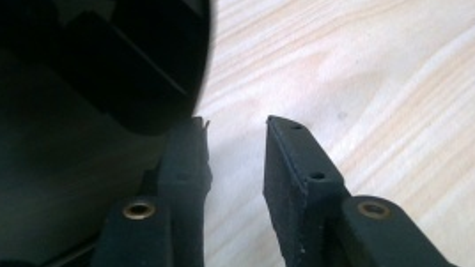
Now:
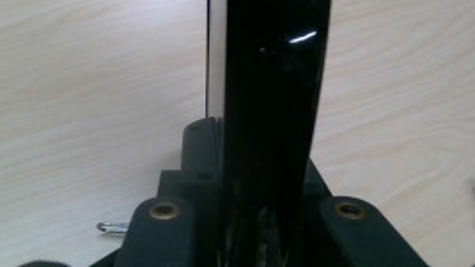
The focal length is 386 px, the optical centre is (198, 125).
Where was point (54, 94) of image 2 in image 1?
out of view
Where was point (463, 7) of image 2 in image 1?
out of view
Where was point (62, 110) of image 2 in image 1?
out of view
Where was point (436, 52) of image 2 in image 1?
out of view
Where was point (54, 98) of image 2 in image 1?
out of view
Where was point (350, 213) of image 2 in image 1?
on the gripper
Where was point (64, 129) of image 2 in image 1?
out of view
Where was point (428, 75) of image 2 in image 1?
out of view
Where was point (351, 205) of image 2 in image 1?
on the gripper
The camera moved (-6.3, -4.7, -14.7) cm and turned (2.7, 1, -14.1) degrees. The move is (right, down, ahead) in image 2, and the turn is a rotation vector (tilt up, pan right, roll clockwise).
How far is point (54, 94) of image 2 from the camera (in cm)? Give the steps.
In image 1: out of view, so can't triangulate
Depth ≈ 31.2 cm
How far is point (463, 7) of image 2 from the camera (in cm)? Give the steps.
In image 1: out of view, so can't triangulate
Depth ≈ 44.1 cm
